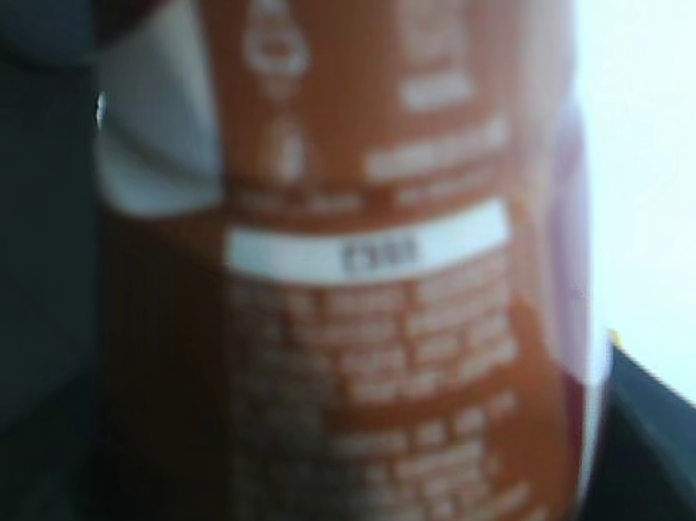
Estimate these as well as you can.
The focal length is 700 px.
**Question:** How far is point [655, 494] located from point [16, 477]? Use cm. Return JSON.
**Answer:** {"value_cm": 6.4}

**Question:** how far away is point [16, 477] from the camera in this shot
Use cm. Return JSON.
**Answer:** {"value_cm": 7.1}

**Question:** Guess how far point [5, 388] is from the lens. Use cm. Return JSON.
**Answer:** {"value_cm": 25.4}

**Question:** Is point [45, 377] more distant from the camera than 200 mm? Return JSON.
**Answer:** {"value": true}

